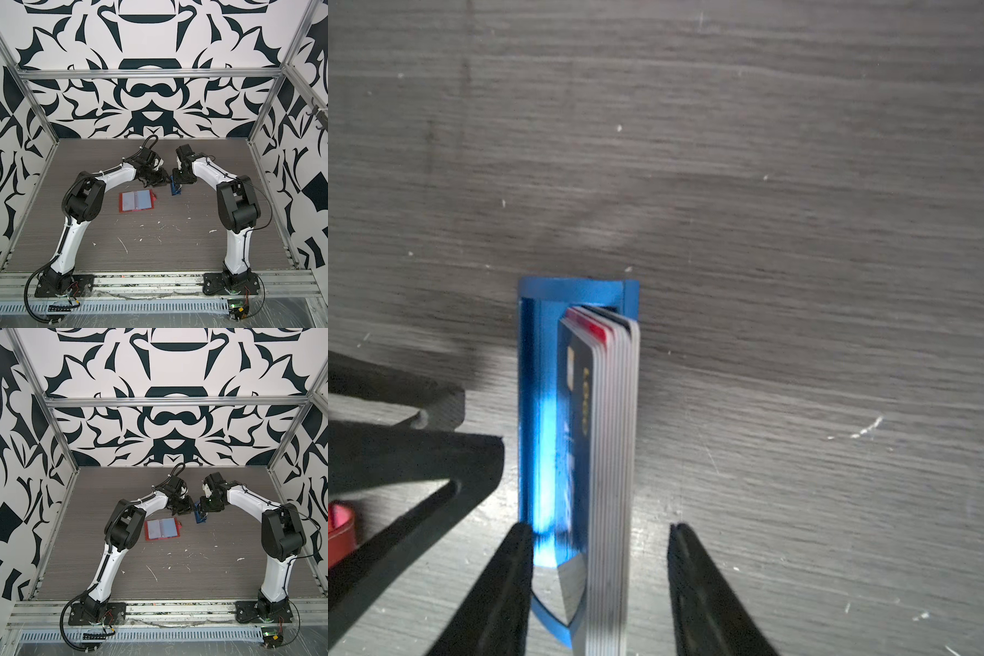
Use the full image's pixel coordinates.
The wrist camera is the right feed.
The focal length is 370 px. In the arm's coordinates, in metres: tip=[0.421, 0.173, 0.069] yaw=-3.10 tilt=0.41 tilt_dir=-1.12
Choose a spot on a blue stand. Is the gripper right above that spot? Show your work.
Blue stand: at (537, 398)
Where the gripper would land: (614, 539)
Gap right in the image ≈ -0.034 m
Gap up in the image ≈ 0.024 m
Image right, in the arm's axes = (cos(yaw), sin(yaw)) = (cos(-3.10), sin(-3.10)) = (-0.999, -0.042)
Image up, in the arm's axes = (-sin(yaw), cos(yaw)) = (0.042, -0.999)
Move = gap right × image right + gap up × image up = -0.034 × (-0.999, -0.042) + 0.024 × (0.042, -0.999) = (0.035, -0.023) m
Goal = tip + move = (0.421, 0.173) + (0.035, -0.023) = (0.456, 0.150) m
Length of the move = √(0.035² + (-0.023)²) = 0.042 m
Lined up (within 0.02 m)? 0.042 ≥ 0.02, so no
